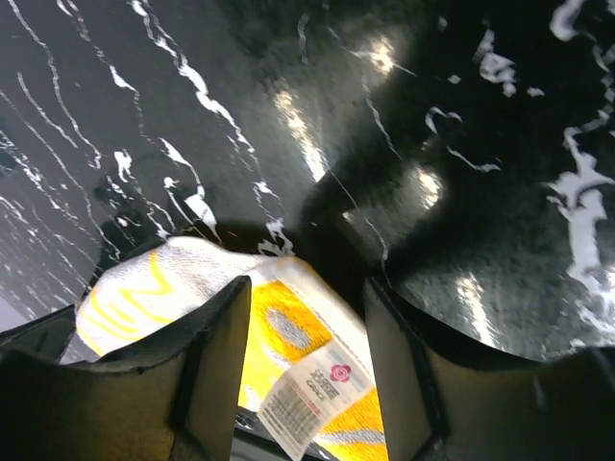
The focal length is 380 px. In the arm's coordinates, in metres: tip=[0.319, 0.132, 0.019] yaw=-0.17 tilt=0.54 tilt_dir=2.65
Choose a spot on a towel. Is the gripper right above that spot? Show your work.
Towel: pixel (298, 314)
Where the gripper would land: (306, 283)
Gap right in the image ≈ -0.001 m
Gap up in the image ≈ -0.013 m
Image right, in the arm's axes = (cos(yaw), sin(yaw)) = (cos(-0.17), sin(-0.17)) = (0.986, -0.169)
Image up, in the arm's axes = (-sin(yaw), cos(yaw)) = (0.169, 0.986)
Move = gap right × image right + gap up × image up = -0.001 × (0.986, -0.169) + (-0.013) × (0.169, 0.986) = (-0.003, -0.013) m
Target = tip + move = (0.319, 0.132) + (-0.003, -0.013) = (0.316, 0.119) m
Length of the move = √((-0.003)² + (-0.013)²) = 0.013 m
Lined up (within 0.02 m)? 0.013 < 0.02, so yes
